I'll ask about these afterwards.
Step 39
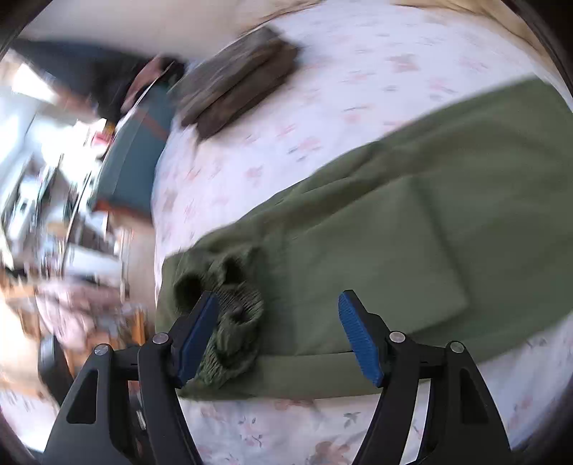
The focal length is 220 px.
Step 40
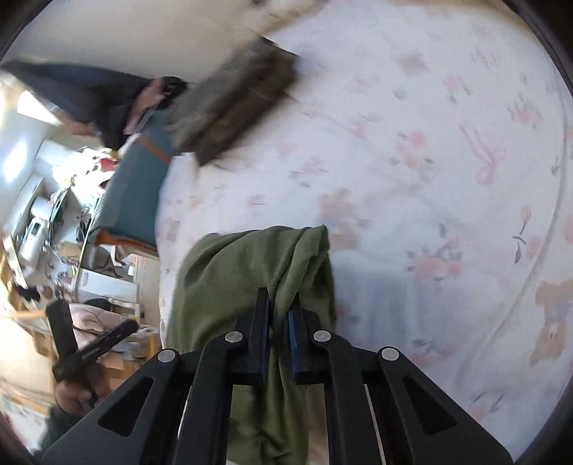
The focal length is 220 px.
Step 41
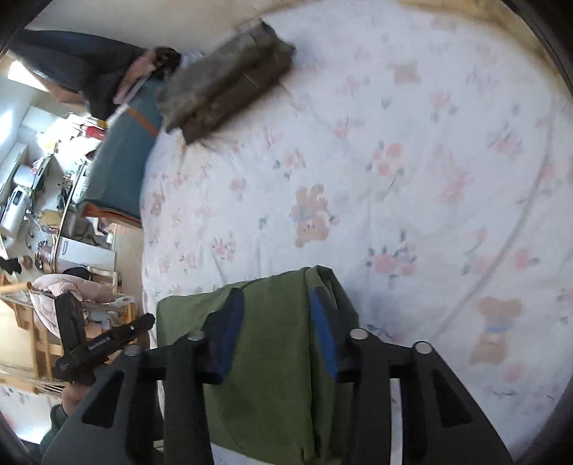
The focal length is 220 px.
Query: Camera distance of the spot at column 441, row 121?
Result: 14.8 centimetres
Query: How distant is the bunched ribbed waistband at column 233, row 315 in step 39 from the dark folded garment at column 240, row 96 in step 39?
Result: 38.2 centimetres
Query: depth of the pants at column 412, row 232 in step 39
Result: 15.2 centimetres
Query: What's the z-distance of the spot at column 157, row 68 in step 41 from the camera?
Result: 78.4 centimetres
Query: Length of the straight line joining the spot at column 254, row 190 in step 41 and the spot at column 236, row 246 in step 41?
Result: 7.5 centimetres
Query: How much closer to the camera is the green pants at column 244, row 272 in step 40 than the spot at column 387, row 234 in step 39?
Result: 2.8 centimetres
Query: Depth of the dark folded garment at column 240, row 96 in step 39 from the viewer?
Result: 36.1 centimetres
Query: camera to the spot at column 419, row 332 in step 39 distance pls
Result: 13.0 centimetres
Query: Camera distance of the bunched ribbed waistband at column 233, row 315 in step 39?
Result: 22.5 centimetres
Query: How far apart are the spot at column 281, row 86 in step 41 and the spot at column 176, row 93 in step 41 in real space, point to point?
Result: 20.7 centimetres
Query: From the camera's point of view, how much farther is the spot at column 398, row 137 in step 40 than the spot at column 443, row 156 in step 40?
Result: 3.3 centimetres
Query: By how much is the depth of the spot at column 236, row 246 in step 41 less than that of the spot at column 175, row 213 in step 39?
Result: 18.2 centimetres
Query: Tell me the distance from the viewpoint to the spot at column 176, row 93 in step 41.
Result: 32.9 centimetres
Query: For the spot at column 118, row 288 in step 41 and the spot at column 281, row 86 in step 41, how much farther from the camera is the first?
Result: 163.0 centimetres
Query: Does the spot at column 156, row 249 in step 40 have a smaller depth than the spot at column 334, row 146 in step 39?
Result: No
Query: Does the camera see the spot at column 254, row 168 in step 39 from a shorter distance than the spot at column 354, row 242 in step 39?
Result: No
